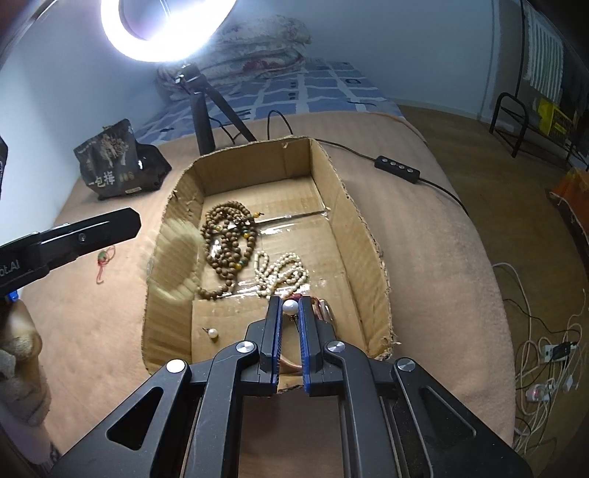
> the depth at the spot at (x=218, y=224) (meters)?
Roughly 0.256 m.
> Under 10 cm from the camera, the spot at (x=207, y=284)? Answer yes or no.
No.
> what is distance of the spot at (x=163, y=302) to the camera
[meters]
Roughly 0.166 m.
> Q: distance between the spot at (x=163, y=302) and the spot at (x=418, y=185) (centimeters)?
Roughly 33.2 cm.
